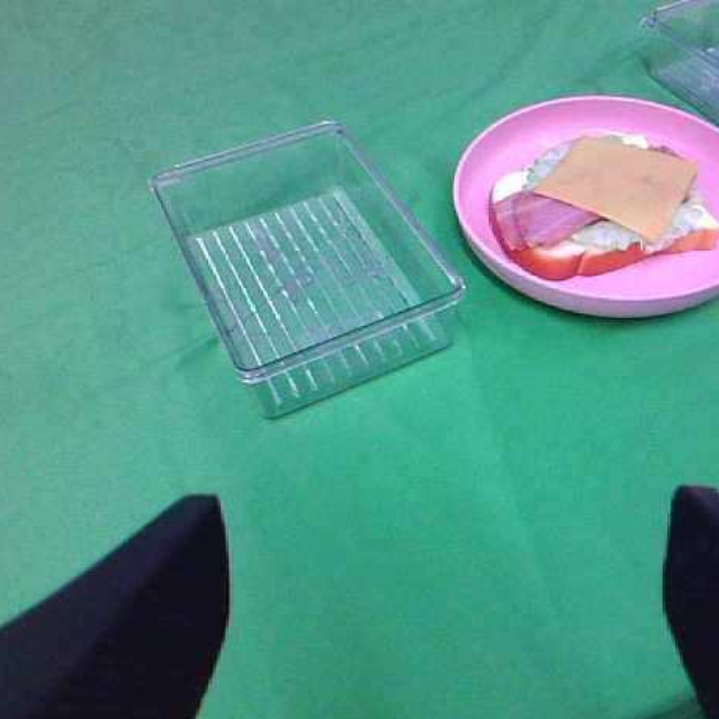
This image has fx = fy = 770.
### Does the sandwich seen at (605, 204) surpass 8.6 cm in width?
Yes.

